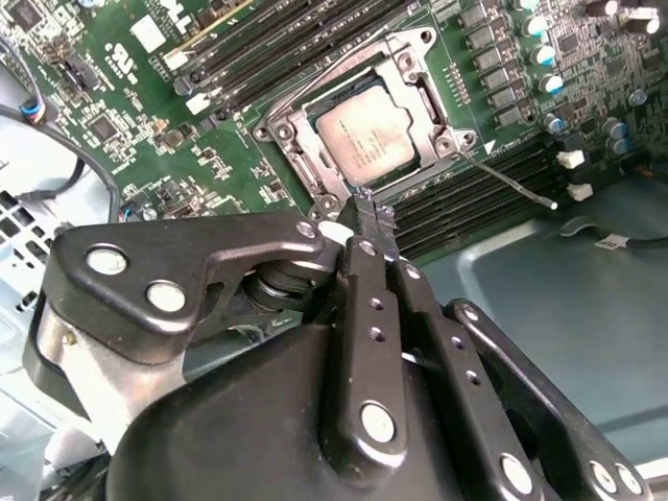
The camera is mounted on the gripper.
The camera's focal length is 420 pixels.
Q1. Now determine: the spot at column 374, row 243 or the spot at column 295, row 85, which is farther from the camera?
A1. the spot at column 295, row 85

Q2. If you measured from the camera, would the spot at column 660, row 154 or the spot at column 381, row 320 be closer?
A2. the spot at column 381, row 320

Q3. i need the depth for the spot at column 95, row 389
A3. approx. 6.7 cm

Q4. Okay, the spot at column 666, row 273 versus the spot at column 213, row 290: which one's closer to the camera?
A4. the spot at column 213, row 290

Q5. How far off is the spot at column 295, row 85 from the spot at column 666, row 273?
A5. approx. 18.8 cm

